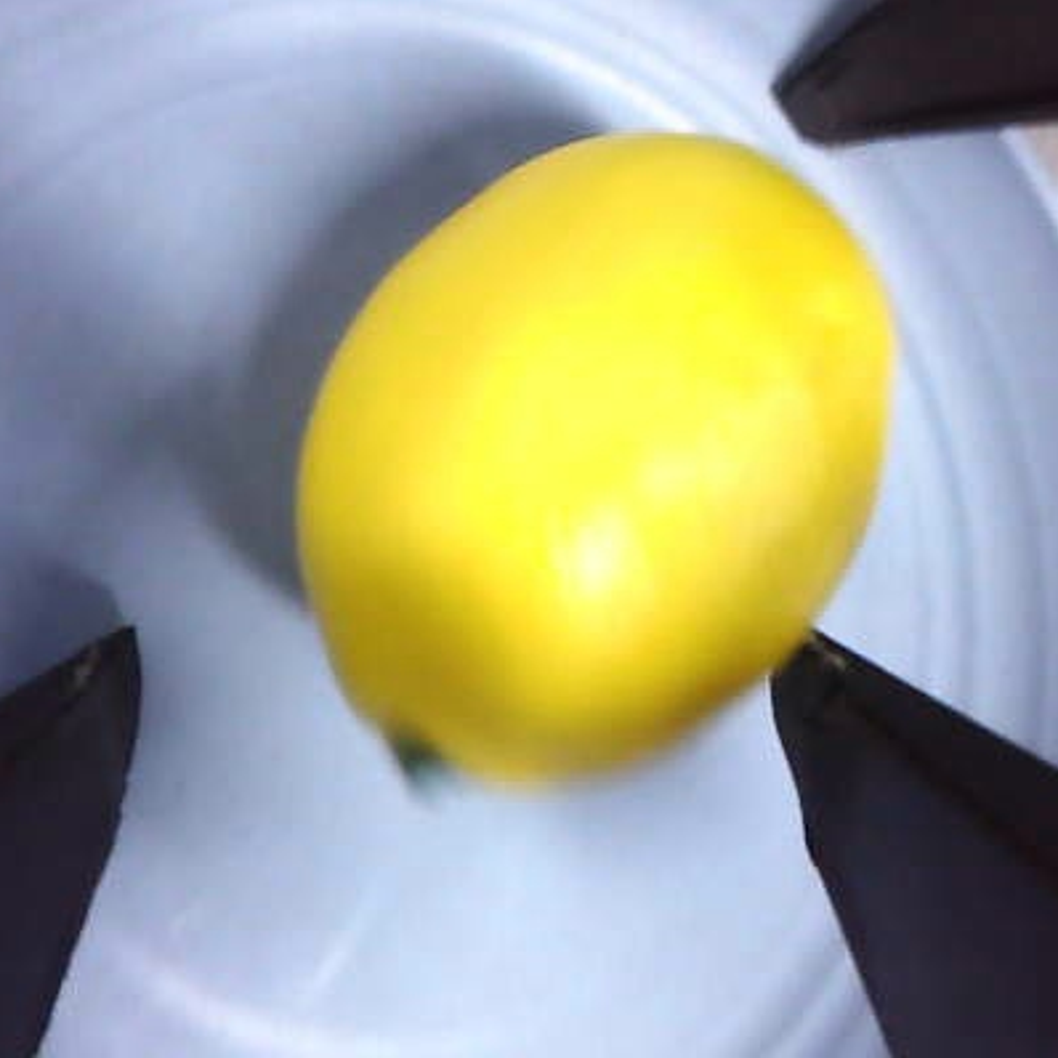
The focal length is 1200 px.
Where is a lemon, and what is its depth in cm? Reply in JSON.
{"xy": [591, 458], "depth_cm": 9.9}
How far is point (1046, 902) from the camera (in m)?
0.084
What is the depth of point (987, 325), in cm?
16.0
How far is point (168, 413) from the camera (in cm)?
13.8
